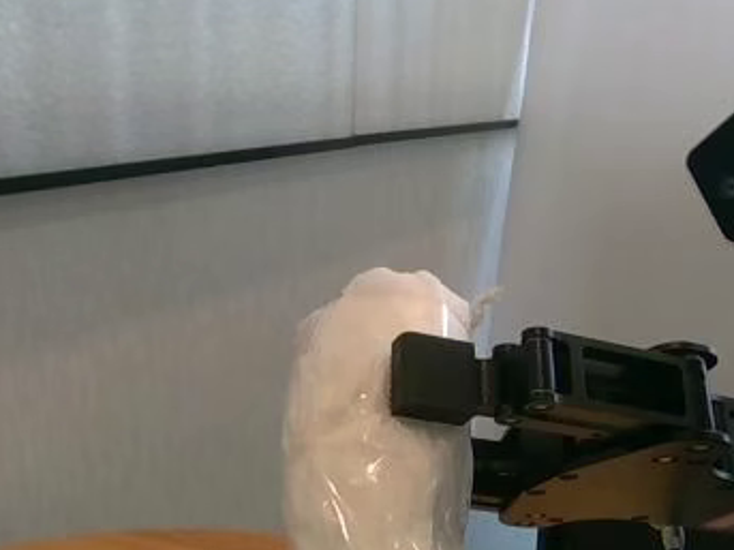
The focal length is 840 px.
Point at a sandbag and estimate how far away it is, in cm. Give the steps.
Pixel: (379, 503)
Opposite edges: (283, 512), (467, 512)
Apparent span = 467 − 283 = 184 px
Real span ≈ 4.2 cm
Distance = focal length × real span ÷ apparent span = 840 × 4.2 ÷ 184 = 19.2 cm
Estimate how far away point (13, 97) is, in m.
0.546
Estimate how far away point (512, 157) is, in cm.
126.5
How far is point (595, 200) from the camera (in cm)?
122.3
